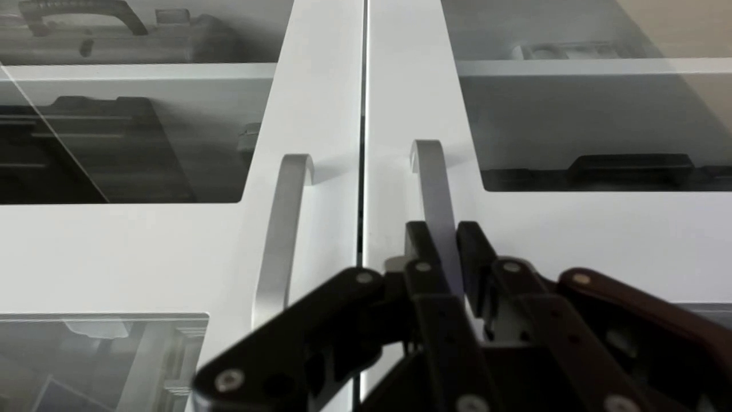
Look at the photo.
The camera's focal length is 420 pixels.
Judging by eye, pixel (144, 60) is 0.514 m from the camera.
The camera depth at pixel (32, 32) is 0.522 m.
The estimated distance from pixel (349, 372) to pixel (431, 67) is 0.234 m.
Looking through the camera, pixel (435, 297) is about 0.103 m away.
The distance between the lens and pixel (431, 67) is 0.294 m.
Out of pixel (254, 249) and pixel (349, 372), the one further from the camera is pixel (254, 249).
From the lens, pixel (672, 199) is about 0.211 m away.
